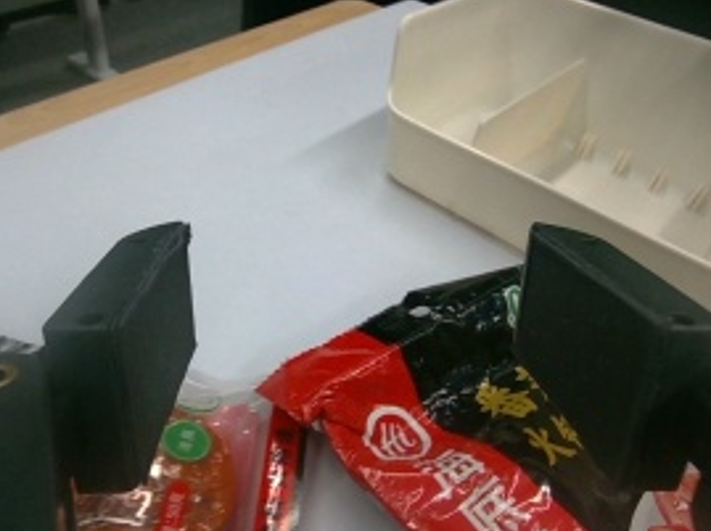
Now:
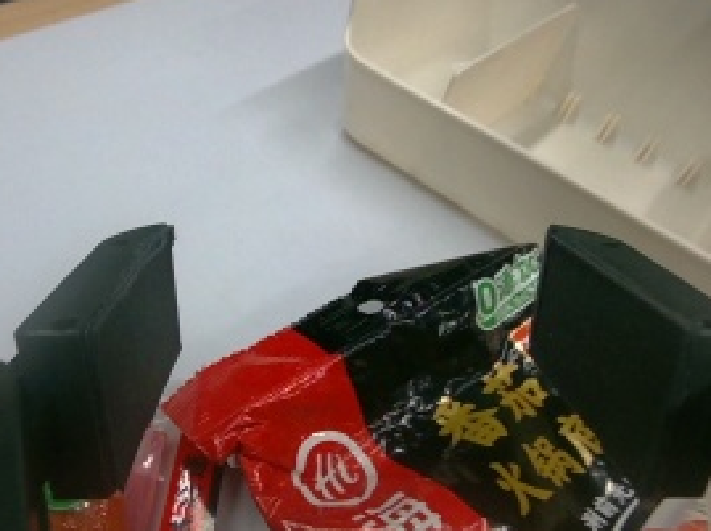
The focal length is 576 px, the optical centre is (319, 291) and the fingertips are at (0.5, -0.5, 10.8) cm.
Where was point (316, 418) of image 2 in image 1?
[380, 395]
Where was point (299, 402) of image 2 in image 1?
[366, 382]
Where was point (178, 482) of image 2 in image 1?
[271, 447]
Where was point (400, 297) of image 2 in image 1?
[443, 303]
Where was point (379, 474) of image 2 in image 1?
[432, 438]
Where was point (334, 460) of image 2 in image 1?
[395, 430]
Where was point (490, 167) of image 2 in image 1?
[516, 199]
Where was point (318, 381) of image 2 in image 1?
[381, 366]
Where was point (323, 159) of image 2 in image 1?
[372, 198]
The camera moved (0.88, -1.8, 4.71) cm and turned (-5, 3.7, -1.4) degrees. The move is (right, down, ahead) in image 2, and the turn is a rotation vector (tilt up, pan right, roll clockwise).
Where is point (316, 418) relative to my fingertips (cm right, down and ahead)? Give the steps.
Same point in image 1: (380, 395)
Lens distortion: small
Corrected for the turn = (380, 395) rotated by (5, -3.7, 1.4) degrees = (340, 344)
Parallax in y = 344 - 418 = -74 px
Pixels from centre = 344 - 291 = 53 px
Depth = (focal length × move down - pixels from centre × move ahead) / parallax = (576 × (-1.8) - 53 × 4.71) / (-74) = (-1036.8 - 249.63) / (-74) = -1286.43 / (-74) = 17.4 cm
Right of the camera = (x - centre x) × depth / focal length = (316 - 319) × 17.4 / 576 = -0.1 cm
Down from the camera = (y - centre y) × depth / focal length = (418 - 291) × 17.4 / 576 = 3.8 cm
Offset = (right, down, depth) - fingertips = (-0.1, 3.8, 17.4) - (0.5, -0.5, 10.8) = (-0.6, 4.3, 6.6) cm
Between the fingers? no
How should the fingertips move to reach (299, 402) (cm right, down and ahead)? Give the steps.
Same point in image 1: (366, 382)
Lens distortion: small
Corrected for the turn = (366, 382) rotated by (5, -3.7, 1.4) degrees = (327, 331)
Parallax in y = 331 - 402 = -71 px
Pixels from centre = 331 - 291 = 40 px
Depth = (focal length × move down - pixels from centre × move ahead) / parallax = (576 × (-1.8) - 40 × 4.71) / (-71) = (-1036.8 - 188.4) / (-71) = -1225.2 / (-71) = 17.3 cm
Right of the camera = (x - centre x) × depth / focal length = (299 - 319) × 17.3 / 576 = -0.6 cm
Down from the camera = (y - centre y) × depth / focal length = (402 - 291) × 17.3 / 576 = 3.3 cm
Offset = (right, down, depth) - fingertips = (-0.6, 3.3, 17.3) - (0.5, -0.5, 10.8) = (-1.1, 3.8, 6.5) cm
Between the fingers? no
